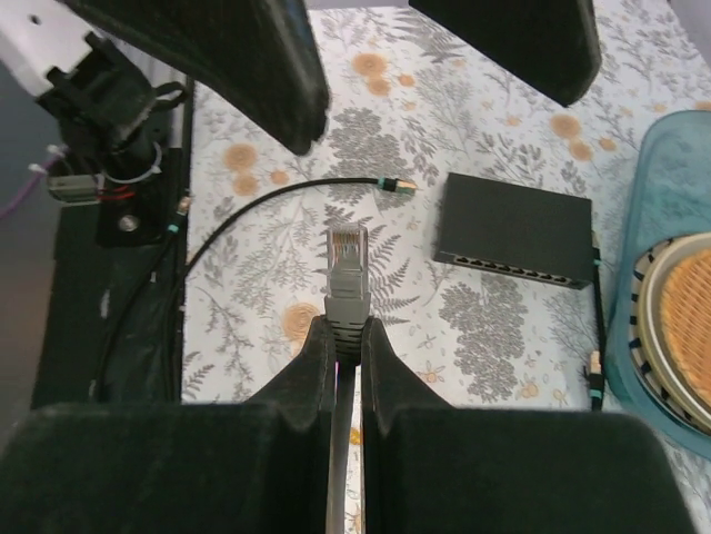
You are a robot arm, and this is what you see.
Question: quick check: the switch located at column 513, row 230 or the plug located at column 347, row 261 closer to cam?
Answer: plug

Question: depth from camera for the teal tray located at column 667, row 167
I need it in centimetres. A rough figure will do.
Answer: 52

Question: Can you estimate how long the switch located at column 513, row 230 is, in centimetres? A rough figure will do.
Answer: 16

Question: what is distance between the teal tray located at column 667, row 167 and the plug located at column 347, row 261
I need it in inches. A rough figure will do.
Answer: 22

